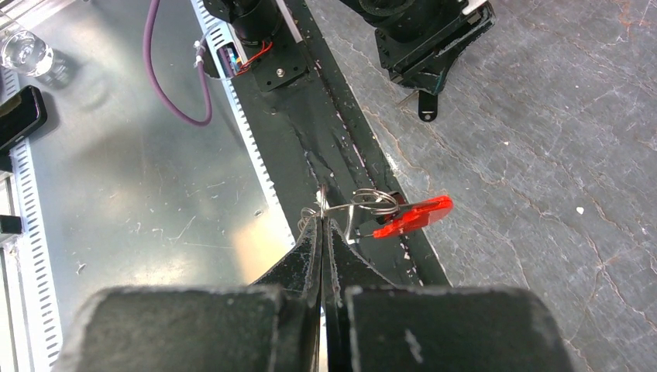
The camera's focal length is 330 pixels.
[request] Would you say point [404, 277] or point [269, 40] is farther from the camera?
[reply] point [269, 40]
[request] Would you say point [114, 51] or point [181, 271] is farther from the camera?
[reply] point [114, 51]
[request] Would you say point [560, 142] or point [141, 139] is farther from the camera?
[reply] point [141, 139]
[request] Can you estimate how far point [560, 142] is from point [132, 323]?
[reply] about 16.7 inches
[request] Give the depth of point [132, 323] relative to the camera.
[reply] about 1.3 inches
